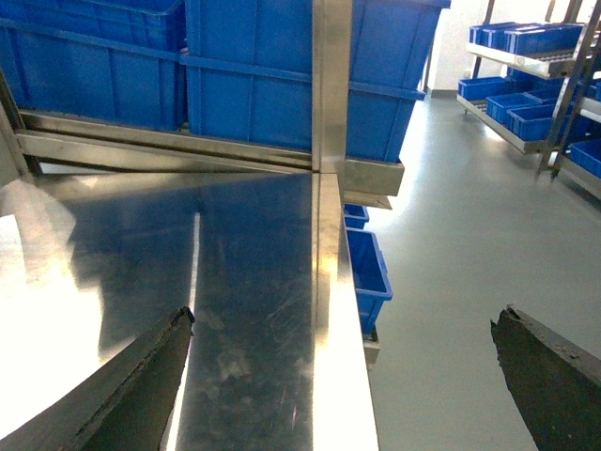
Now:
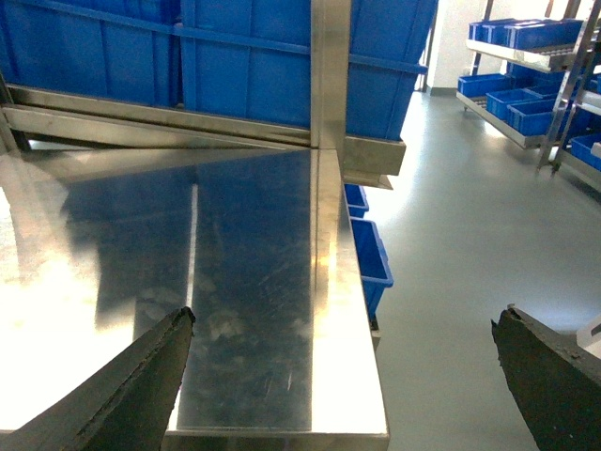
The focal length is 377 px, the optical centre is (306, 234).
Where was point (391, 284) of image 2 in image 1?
[390, 297]
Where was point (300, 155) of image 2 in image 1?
[301, 179]
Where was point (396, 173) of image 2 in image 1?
[395, 194]
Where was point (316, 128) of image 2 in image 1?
[317, 152]
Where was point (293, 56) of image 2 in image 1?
[295, 84]
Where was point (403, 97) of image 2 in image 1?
[402, 121]
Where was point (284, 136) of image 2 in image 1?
[286, 159]
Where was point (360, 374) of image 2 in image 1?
[357, 415]
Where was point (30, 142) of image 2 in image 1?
[41, 165]
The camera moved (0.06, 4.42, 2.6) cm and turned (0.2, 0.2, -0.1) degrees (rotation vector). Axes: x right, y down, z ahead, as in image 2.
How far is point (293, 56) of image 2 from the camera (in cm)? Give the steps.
Match in image 1: (295, 84)
Lens distortion: small
Corrected for the turn = (295, 84) rotated by (-0.2, -0.2, 0.1) degrees = (294, 85)
Disparity in y = 85 − 56 = 29 px
Pixels from centre = 85 − 234 = -149 px
Depth = (focal length × move down − pixels from centre × move ahead) ÷ disparity = (377 × 4.42 − (-149) × 2.6) ÷ 29 = (1666.34 − (-387.4)) ÷ 29 = 2053.74 ÷ 29 = 70.8 cm
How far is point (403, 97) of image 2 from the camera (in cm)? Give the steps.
Match in image 1: (402, 121)
Lens distortion: small
Corrected for the turn = (402, 121) rotated by (-0.2, -0.2, 0.1) degrees = (401, 123)
Disparity in y = 123 − 97 = 26 px
Pixels from centre = 123 − 234 = -111 px
Depth = (focal length × move down − pixels from centre × move ahead) ÷ disparity = (377 × 4.42 − (-111) × 2.6) ÷ 26 = (1666.34 − (-288.6)) ÷ 26 = 1954.94 ÷ 26 = 75.2 cm
